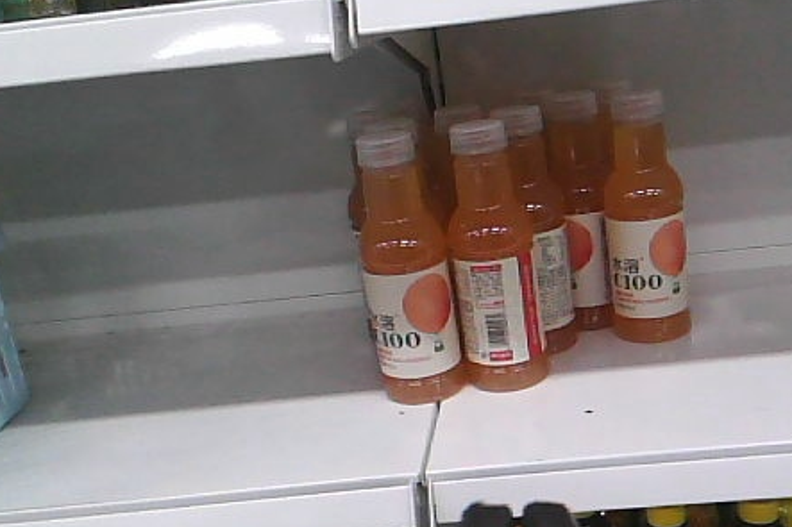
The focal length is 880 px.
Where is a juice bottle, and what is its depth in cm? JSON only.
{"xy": [492, 233], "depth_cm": 62.9}
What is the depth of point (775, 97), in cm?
80.6
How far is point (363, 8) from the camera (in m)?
0.447
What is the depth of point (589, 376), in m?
0.679
